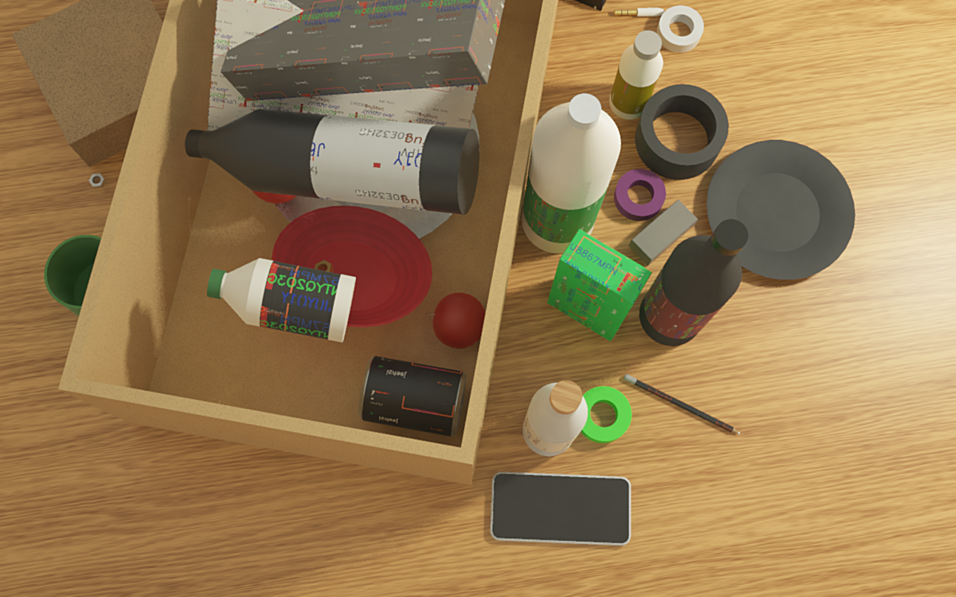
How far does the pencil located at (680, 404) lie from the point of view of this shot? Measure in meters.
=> 1.22 meters.
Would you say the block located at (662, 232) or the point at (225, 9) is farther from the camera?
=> The block located at (662, 232).
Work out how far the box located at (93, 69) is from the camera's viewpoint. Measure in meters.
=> 1.26 meters.
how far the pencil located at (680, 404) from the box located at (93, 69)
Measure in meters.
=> 0.79 meters.
